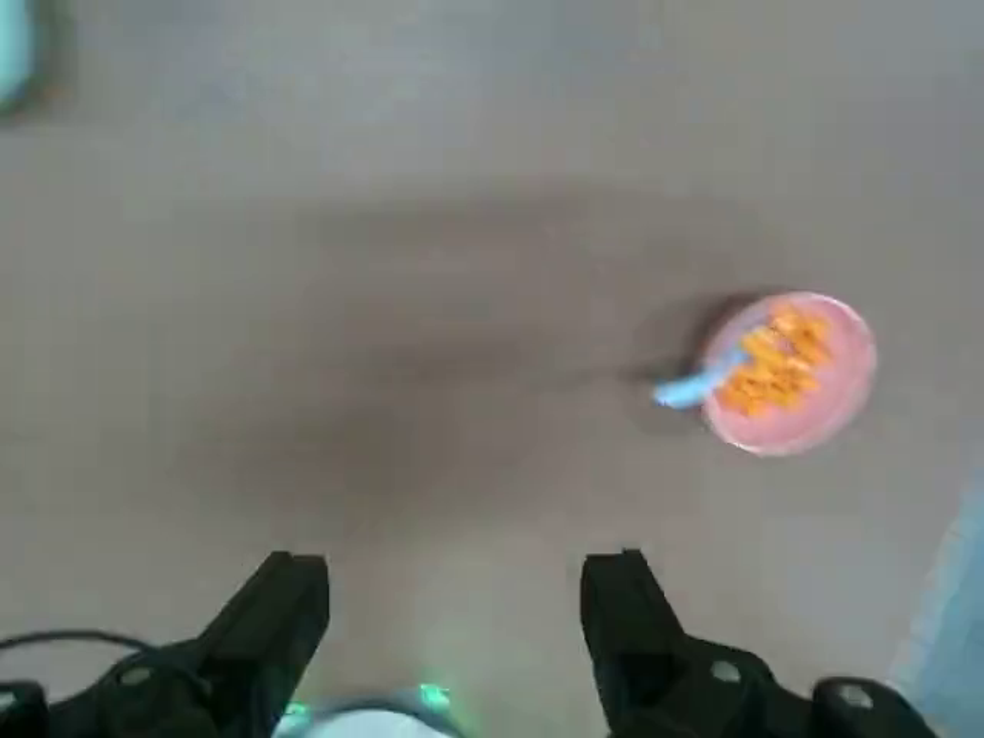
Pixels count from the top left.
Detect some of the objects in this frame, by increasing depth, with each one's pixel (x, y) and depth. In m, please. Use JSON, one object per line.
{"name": "blue spoon", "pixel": [688, 392], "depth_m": 0.437}
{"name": "pink bowl", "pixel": [846, 382], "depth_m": 0.481}

